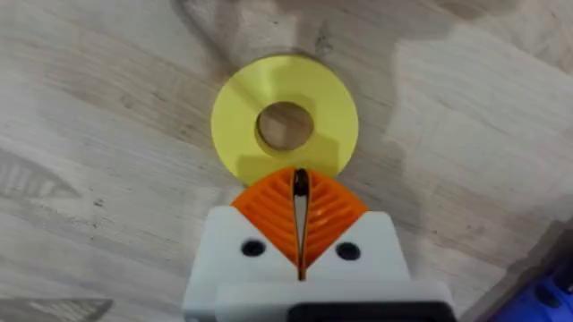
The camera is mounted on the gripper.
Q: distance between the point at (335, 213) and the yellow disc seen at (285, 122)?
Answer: 7.3 centimeters
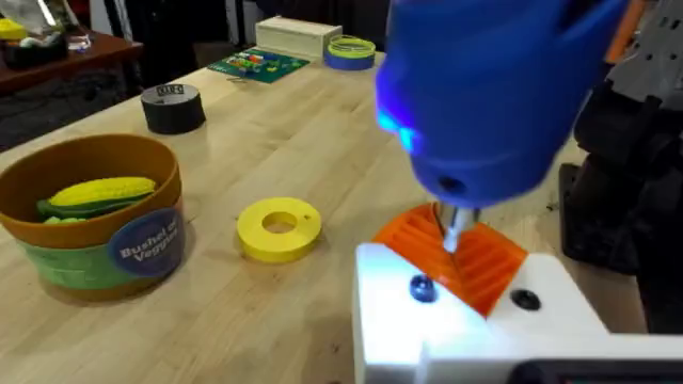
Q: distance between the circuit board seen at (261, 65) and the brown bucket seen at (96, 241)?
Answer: 63.1 centimeters
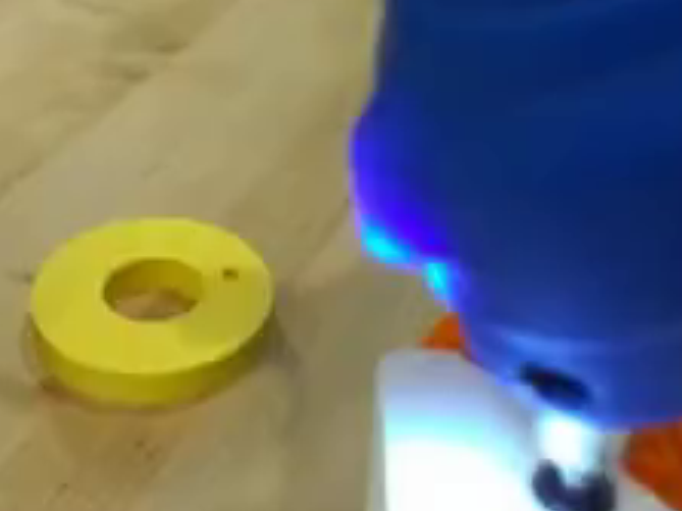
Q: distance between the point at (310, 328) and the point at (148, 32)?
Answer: 25.1 centimeters
